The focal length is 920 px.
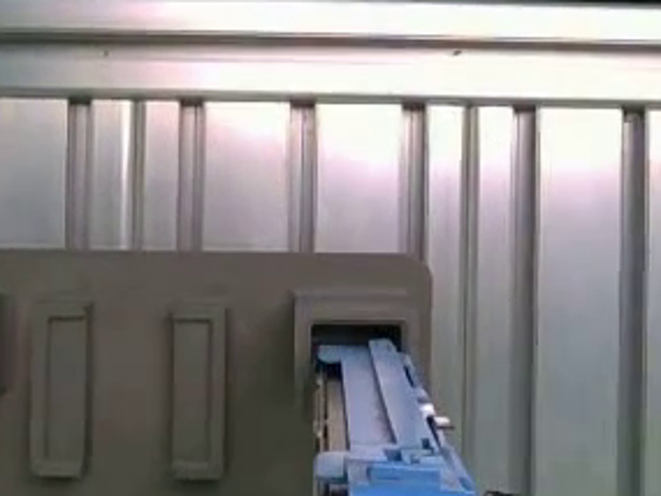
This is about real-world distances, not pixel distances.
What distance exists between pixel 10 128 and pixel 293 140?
3.96 inches

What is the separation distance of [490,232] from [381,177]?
1.73 inches

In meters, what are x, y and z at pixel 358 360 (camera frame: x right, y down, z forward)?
(0.007, 0.029, 0.243)

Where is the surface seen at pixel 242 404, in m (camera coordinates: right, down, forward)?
(-0.030, 0.053, 0.319)

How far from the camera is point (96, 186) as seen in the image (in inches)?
12.79

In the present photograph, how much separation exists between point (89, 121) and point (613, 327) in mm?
201

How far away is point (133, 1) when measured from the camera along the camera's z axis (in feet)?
1.047

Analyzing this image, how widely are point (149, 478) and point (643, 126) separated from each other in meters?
0.214

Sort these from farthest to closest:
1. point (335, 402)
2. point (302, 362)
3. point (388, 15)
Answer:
point (388, 15)
point (302, 362)
point (335, 402)

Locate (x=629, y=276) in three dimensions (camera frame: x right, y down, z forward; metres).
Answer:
(0.108, 0.010, 0.332)

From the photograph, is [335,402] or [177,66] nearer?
[335,402]

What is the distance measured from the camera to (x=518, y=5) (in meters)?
0.323

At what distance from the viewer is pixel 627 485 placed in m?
0.336

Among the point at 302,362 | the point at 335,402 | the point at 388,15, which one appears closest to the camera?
the point at 335,402

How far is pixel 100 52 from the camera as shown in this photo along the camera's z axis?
1.054ft

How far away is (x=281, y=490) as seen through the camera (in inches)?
12.64

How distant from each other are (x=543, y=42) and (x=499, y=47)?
1.6cm

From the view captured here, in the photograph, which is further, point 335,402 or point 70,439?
point 70,439

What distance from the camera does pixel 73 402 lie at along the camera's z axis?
313 mm

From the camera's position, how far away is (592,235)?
0.330 m

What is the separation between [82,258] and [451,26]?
0.153 meters

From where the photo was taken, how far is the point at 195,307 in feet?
1.025
